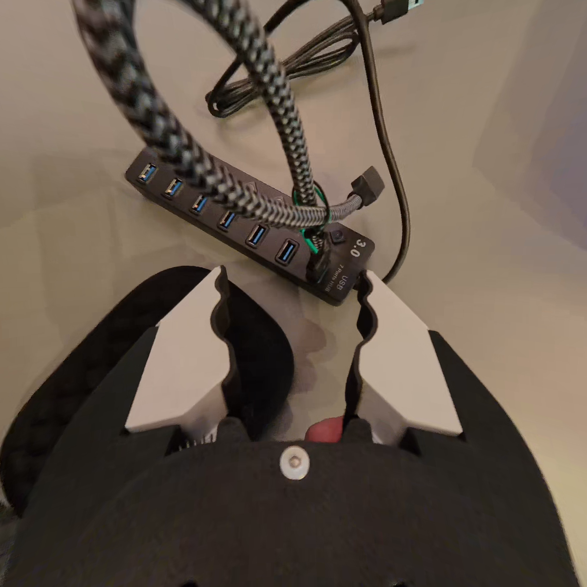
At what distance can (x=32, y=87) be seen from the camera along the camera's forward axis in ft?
0.68

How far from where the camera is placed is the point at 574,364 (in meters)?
0.16

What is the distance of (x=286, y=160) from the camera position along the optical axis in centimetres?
18.8

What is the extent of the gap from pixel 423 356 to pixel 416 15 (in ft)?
0.92

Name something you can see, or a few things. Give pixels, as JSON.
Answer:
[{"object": "black USB hub", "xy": [241, 222]}, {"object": "braided cable", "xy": [178, 149]}]

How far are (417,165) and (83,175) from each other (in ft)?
0.84

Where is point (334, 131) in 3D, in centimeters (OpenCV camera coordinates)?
(3.2, -12.4, 18.9)

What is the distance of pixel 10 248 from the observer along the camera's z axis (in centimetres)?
18.7

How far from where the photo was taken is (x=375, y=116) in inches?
5.60

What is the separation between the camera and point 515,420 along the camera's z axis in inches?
6.05

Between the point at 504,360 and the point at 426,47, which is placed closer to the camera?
the point at 504,360

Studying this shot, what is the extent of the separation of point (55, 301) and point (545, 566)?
0.26 meters

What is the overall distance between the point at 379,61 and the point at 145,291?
24.8 cm

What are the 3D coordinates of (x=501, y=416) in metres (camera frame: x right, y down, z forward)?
(0.053, 0.031, 0.062)

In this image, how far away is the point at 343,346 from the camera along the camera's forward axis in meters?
0.17

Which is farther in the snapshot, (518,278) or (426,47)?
(426,47)

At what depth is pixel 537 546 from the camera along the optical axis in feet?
0.14

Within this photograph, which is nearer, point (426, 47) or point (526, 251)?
point (526, 251)
